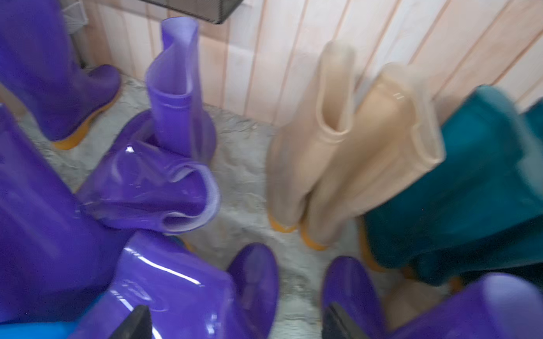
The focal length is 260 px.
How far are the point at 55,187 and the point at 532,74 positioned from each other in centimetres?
71.8

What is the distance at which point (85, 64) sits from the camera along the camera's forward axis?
2.261 feet

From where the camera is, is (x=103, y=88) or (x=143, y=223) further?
(x=103, y=88)

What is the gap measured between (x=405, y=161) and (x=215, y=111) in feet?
1.560

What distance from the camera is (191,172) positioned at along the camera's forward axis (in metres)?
0.310

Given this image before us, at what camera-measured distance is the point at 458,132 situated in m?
0.365

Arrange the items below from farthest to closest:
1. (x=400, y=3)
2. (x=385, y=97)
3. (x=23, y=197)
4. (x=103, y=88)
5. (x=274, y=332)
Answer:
(x=103, y=88), (x=400, y=3), (x=274, y=332), (x=385, y=97), (x=23, y=197)

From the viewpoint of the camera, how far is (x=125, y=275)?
0.865 ft

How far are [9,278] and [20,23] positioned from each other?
0.351 metres

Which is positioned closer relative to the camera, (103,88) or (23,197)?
(23,197)

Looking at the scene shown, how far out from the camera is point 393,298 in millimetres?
438

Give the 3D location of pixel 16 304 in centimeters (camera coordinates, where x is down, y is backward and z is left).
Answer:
(12.2, -22.1, 24.6)

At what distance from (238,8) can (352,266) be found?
492 millimetres

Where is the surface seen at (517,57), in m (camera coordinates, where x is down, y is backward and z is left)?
(-0.166, -0.472, -0.388)

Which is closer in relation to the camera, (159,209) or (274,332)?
(159,209)

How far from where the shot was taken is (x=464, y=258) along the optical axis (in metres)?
0.396

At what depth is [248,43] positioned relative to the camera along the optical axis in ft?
1.830

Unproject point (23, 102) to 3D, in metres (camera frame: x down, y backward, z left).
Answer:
(-0.109, -0.402, 0.431)

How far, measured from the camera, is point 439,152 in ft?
0.901

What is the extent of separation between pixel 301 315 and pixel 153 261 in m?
0.259

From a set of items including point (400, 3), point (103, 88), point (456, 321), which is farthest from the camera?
point (103, 88)

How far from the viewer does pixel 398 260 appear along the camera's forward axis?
442mm

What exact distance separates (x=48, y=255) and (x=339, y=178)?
0.385 meters
